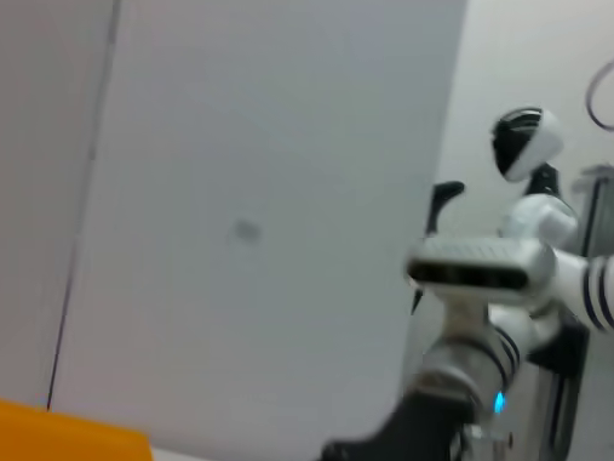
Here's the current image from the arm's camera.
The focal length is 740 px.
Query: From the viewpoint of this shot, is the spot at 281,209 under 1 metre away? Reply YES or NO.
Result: YES.
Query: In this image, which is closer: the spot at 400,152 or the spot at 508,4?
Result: spot at 400,152
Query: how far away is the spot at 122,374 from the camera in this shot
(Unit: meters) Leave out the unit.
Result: 0.862
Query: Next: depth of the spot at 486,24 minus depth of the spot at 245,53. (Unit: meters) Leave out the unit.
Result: 1.642
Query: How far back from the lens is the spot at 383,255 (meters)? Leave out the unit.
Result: 0.839
